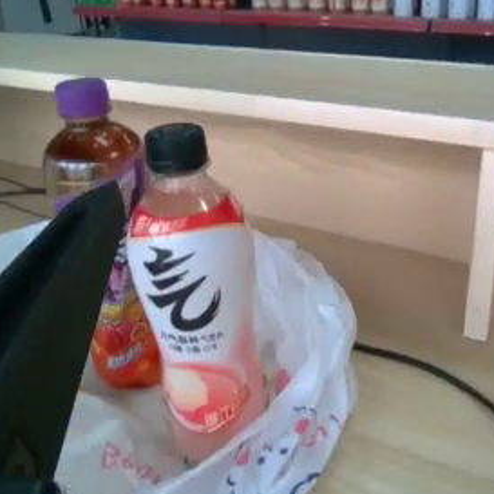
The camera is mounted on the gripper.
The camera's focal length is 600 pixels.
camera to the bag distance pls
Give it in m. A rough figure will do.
about 0.36 meters

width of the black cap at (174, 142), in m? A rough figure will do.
about 0.03 meters

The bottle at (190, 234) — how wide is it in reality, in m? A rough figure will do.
about 0.06 meters

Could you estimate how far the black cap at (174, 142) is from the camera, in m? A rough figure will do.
about 0.29 meters

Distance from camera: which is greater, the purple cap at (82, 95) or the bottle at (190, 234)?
the purple cap

